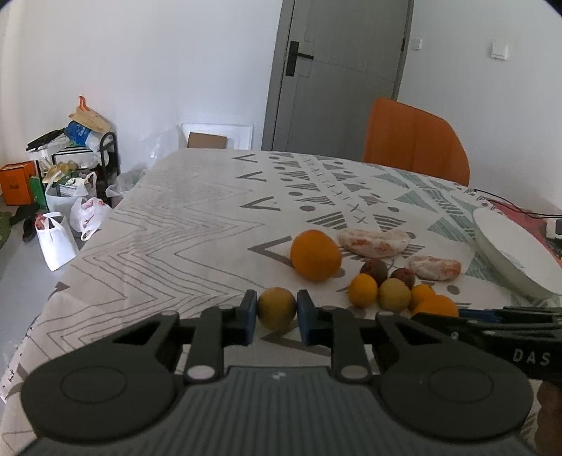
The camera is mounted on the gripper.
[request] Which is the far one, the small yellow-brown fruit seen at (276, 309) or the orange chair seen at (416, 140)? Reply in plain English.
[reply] Ranking the small yellow-brown fruit seen at (276, 309) and the orange chair seen at (416, 140) by depth, the farther comes out as the orange chair.
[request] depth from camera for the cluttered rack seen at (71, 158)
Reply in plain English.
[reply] The camera is separated from the cluttered rack seen at (71, 158) by 123 centimeters.
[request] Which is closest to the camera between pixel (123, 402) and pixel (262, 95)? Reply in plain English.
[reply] Of pixel (123, 402) and pixel (262, 95), the camera is closer to pixel (123, 402).
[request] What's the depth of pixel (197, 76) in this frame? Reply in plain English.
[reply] The distance from the camera to pixel (197, 76) is 130 centimeters.
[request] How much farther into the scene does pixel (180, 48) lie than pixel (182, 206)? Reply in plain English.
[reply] The front-to-back separation from pixel (182, 206) back to pixel (180, 48) is 91 centimeters.
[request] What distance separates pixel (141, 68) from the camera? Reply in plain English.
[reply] The camera depth at pixel (141, 68) is 120 centimeters.
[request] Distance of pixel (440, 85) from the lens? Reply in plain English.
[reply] Measured from the camera, pixel (440, 85) is 108 centimeters away.
